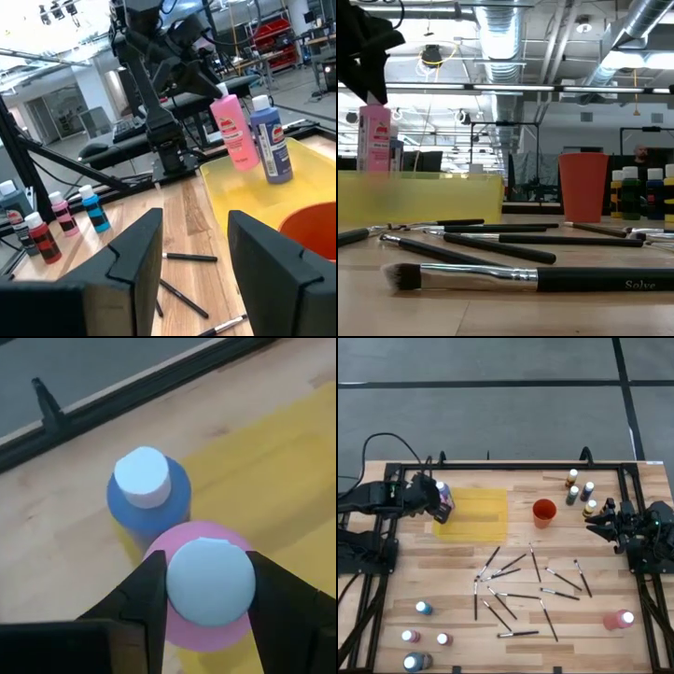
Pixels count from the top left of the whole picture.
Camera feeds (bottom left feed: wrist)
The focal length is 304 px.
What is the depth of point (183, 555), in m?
0.095
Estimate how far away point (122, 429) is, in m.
0.348
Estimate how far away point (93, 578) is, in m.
0.295
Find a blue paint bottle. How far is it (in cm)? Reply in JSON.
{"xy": [150, 491], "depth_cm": 16.2}
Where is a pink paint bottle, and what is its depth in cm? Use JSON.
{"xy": [200, 585], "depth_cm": 9.1}
